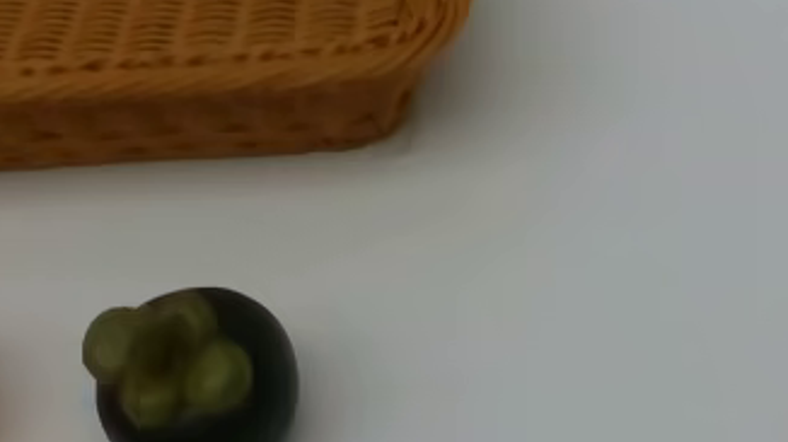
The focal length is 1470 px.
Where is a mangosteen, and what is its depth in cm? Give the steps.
Pixel: (192, 368)
Edge pixels: (99, 417), (295, 364)
Size in the image = √((295 − 99)² + (417 − 364)²) = 203 px
True size ≈ 6.0 cm
Distance from the camera = focal length × true size / size in the image = 1470 × 6.0 / 203 = 43.4 cm
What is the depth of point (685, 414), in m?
0.454
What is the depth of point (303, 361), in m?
0.488
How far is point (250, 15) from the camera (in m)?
0.630
